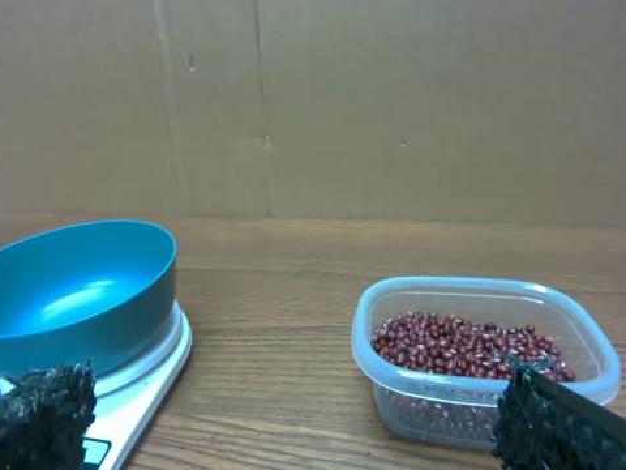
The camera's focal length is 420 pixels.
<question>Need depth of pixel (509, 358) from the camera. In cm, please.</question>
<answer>29.0</answer>
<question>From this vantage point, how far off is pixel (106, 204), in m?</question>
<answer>0.696</answer>
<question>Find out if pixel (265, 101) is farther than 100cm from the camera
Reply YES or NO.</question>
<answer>NO</answer>
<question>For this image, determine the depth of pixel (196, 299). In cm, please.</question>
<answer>45.9</answer>
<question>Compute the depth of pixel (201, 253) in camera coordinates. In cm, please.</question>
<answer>55.8</answer>
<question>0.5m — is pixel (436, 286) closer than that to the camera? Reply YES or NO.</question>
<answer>YES</answer>
